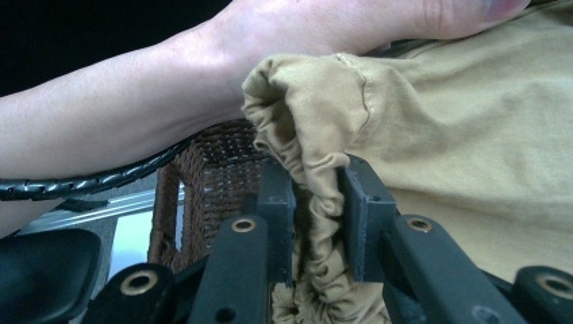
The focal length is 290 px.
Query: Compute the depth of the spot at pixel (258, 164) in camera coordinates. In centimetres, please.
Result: Roughly 40.6 cm from the viewpoint.
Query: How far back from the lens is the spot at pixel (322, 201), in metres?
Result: Looks like 0.089 m.
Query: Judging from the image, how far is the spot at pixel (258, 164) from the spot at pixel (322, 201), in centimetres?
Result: Looks like 32.1 cm.
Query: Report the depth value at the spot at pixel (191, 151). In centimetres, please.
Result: Its depth is about 34.5 cm.
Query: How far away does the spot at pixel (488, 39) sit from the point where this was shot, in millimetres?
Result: The depth is 117 mm.
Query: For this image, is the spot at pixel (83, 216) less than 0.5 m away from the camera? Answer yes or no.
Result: No
